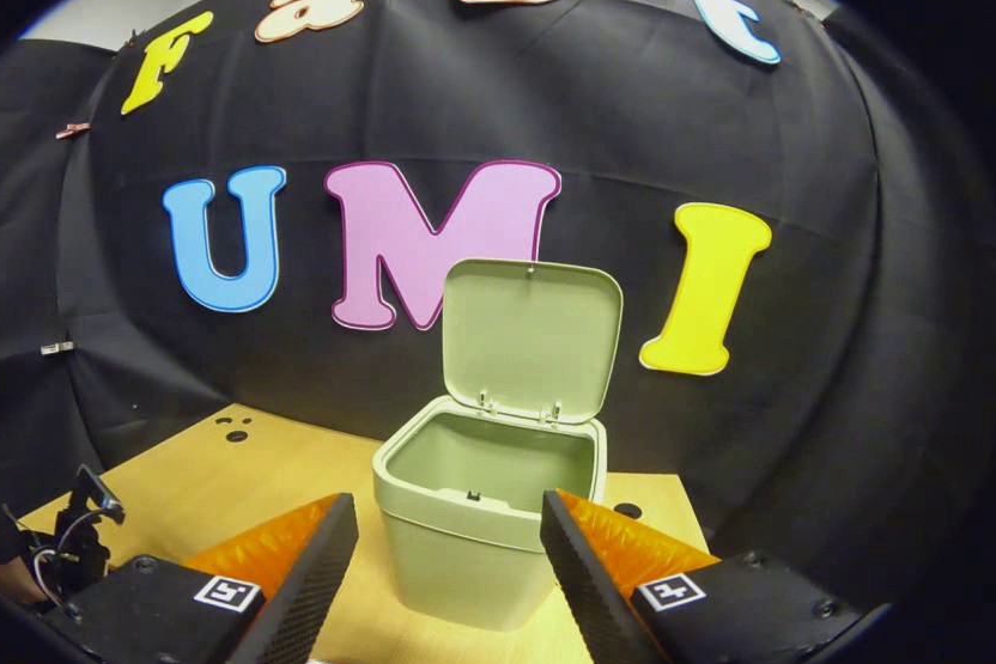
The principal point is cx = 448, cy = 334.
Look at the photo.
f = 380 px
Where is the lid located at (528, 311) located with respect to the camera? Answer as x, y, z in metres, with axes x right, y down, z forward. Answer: [0.084, -0.031, 0.391]
